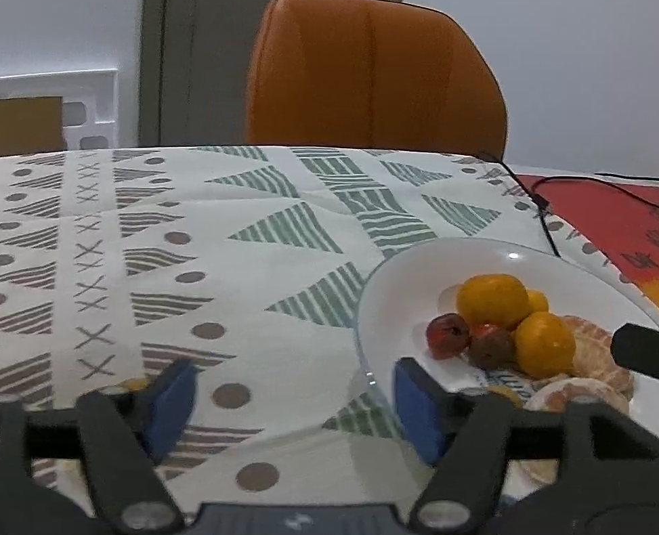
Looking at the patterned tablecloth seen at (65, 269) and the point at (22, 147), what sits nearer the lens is the patterned tablecloth seen at (65, 269).
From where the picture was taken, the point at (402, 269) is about 290 millimetres away.
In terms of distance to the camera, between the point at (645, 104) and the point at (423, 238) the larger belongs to the point at (645, 104).
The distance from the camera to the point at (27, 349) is 221 millimetres.
